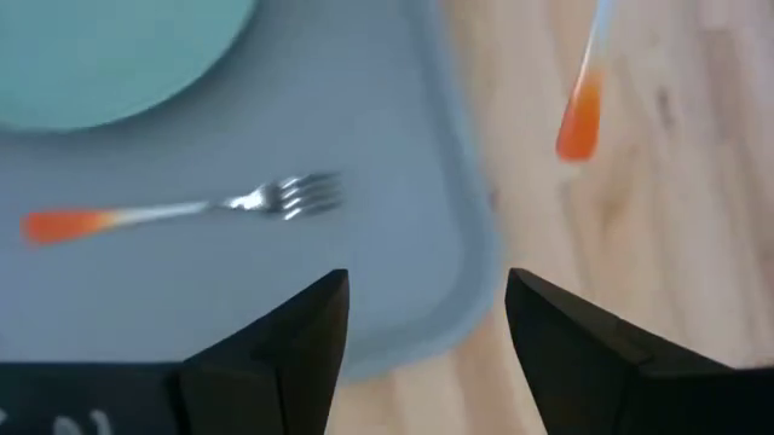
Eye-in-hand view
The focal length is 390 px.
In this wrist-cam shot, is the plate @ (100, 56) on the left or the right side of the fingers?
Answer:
Left, judging by the image.
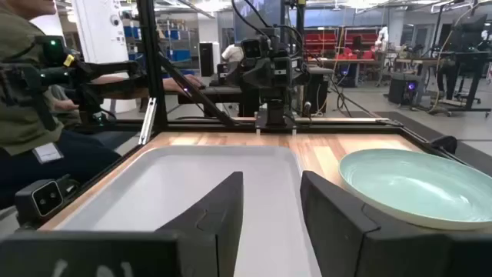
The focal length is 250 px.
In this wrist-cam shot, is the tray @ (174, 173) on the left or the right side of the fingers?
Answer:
Left, judging by the image.
